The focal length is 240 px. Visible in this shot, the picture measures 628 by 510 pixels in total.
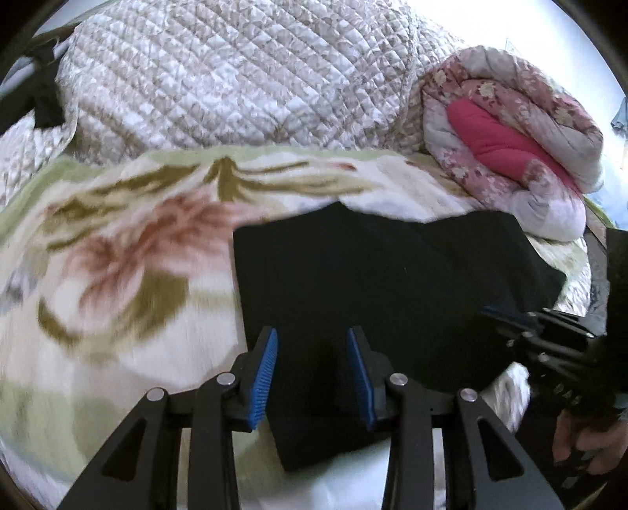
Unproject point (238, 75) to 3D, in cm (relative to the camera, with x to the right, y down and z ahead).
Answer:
(-14.2, -38.8, 34.8)

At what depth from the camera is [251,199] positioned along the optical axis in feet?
0.958

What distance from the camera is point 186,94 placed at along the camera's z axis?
12.83 inches

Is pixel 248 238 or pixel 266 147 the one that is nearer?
pixel 248 238

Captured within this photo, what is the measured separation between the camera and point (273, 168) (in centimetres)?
34.4

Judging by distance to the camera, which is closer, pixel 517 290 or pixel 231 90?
pixel 517 290

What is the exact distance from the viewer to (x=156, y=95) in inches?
11.98

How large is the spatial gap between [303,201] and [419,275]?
0.166 meters

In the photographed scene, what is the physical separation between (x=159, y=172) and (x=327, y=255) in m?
0.307

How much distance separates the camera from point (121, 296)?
156mm

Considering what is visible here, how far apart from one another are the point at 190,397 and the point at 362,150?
53.4 cm

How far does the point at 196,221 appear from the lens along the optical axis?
228 millimetres

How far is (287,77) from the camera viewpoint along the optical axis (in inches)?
14.58

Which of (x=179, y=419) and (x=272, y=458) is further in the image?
(x=272, y=458)

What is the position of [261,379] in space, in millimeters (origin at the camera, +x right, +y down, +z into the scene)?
(-18, 42, 84)

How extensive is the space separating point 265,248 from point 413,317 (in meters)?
0.130

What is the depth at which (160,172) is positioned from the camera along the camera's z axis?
0.304 m

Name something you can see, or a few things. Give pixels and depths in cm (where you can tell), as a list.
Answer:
- quilted beige bedspread (236, 79): 35.0 cm
- rolled pink floral comforter (510, 130)
- black pants (393, 283): 18.6 cm
- floral blanket (118, 275): 17.4 cm
